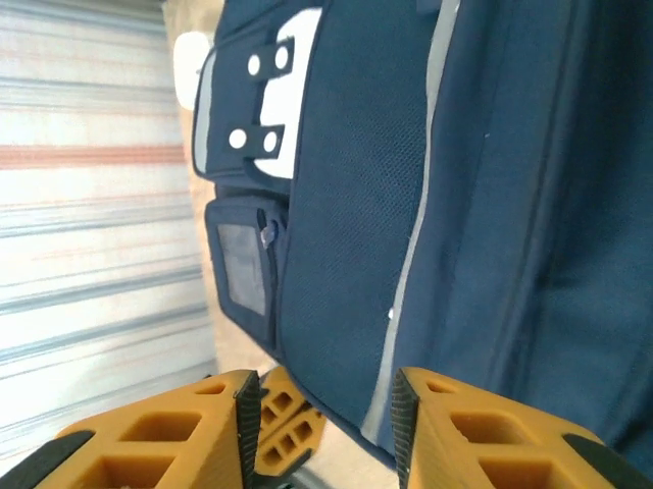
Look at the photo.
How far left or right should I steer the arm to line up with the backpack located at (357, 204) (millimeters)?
right: 14mm
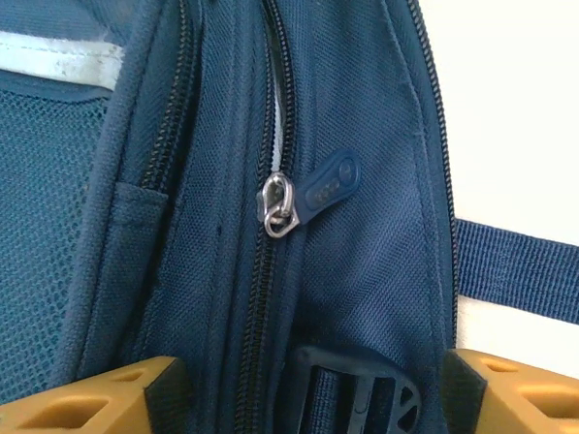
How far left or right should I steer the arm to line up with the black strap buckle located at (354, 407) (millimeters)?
right: 11mm
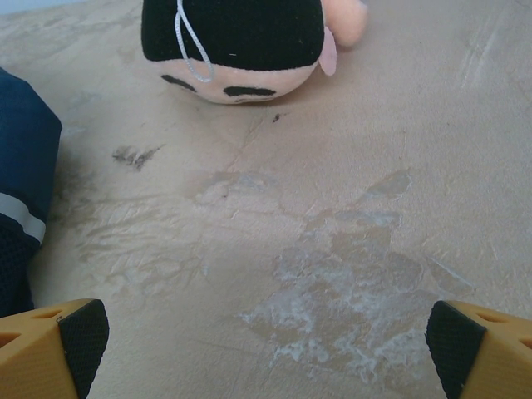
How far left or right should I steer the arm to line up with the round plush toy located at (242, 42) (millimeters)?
left: 14mm
